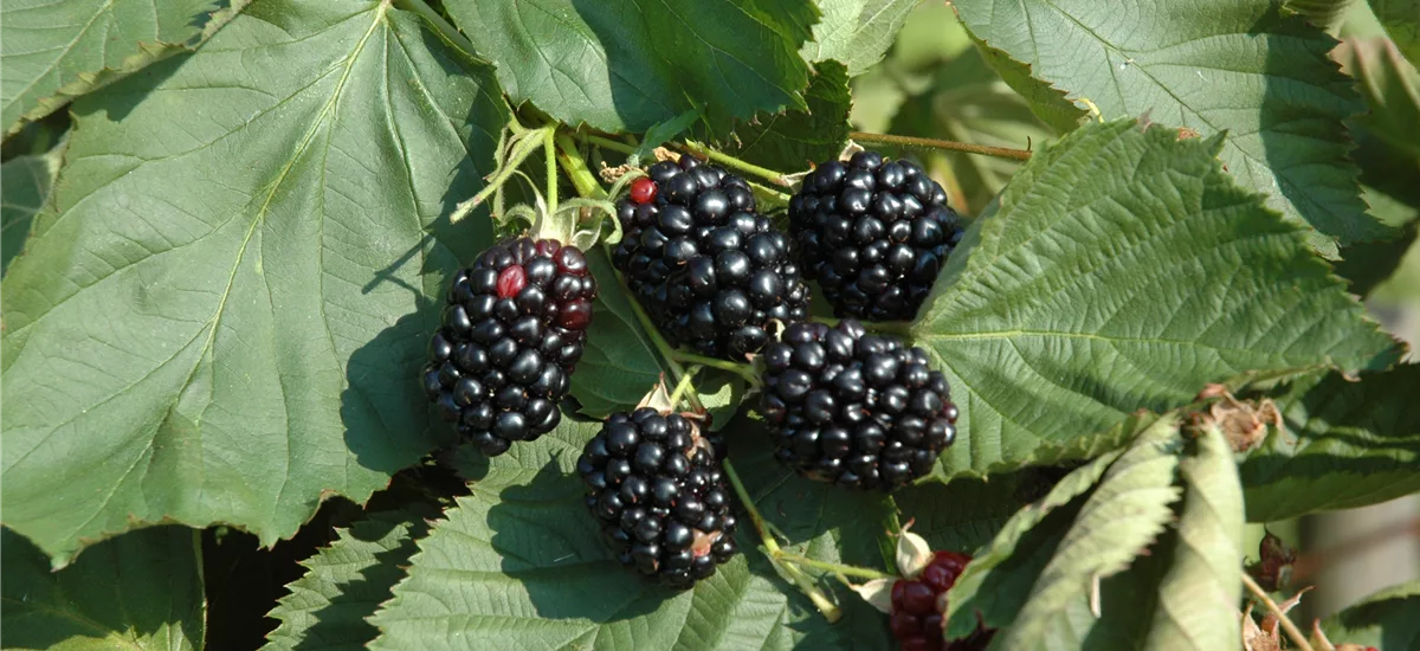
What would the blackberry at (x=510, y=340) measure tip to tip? 2.6 centimeters
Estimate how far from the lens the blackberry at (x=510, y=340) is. 20.7 centimeters
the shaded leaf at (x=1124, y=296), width 4.9 centimeters
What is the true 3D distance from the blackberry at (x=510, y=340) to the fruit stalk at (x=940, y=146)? 7.7 centimeters
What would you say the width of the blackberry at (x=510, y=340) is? 1.7 centimeters
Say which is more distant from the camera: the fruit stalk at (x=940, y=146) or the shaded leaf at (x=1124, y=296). the fruit stalk
